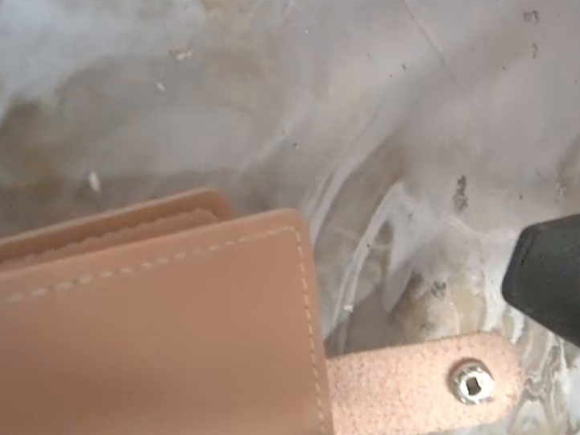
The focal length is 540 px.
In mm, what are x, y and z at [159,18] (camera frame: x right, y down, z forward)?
(-23, -33, 107)

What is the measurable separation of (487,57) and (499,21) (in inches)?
0.44

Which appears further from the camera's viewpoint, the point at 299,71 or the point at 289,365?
the point at 299,71

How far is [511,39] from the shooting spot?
0.528 feet

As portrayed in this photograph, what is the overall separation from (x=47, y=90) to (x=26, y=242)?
2.3 cm

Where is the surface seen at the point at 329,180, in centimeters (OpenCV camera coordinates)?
(1.0, -0.7, 12.7)

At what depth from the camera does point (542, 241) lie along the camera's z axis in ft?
0.31

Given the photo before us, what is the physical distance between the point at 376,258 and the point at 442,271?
0.081 ft

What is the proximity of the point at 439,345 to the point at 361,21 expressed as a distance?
7.2 centimetres

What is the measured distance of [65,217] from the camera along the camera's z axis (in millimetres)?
98

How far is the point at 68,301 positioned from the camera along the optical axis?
80mm

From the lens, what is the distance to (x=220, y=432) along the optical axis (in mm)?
94

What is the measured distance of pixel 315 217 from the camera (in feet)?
0.41

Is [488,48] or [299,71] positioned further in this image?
[488,48]

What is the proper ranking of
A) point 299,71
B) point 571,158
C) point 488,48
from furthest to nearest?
point 571,158 → point 488,48 → point 299,71

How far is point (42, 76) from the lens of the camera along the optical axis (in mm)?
97

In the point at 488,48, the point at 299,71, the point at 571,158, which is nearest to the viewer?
the point at 299,71

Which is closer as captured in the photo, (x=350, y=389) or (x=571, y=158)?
(x=350, y=389)

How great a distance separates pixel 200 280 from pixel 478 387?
69mm

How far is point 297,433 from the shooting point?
10.3 centimetres

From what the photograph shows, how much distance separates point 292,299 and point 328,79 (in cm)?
5.0

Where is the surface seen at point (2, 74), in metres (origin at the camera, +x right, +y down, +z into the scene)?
(-0.044, -0.020, 0.094)

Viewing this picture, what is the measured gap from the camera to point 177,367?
89 millimetres
